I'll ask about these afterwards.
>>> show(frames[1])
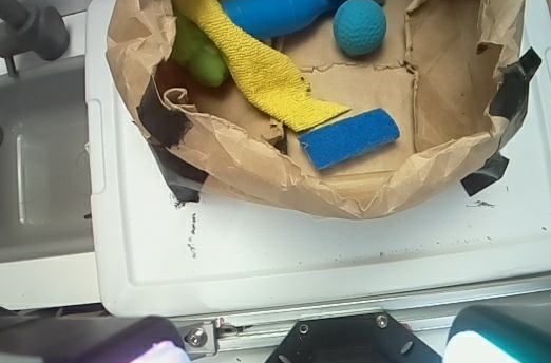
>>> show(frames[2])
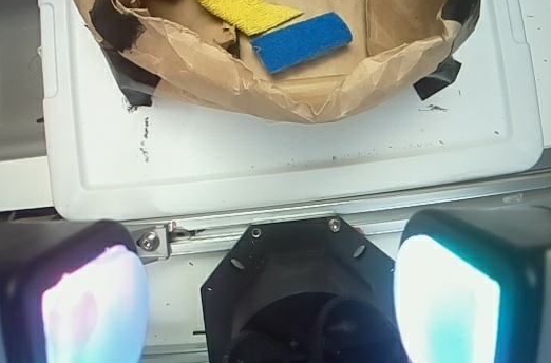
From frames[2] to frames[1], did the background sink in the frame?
yes

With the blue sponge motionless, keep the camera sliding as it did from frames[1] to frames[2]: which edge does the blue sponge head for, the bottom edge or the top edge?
the top edge

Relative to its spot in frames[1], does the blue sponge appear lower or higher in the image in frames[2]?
higher

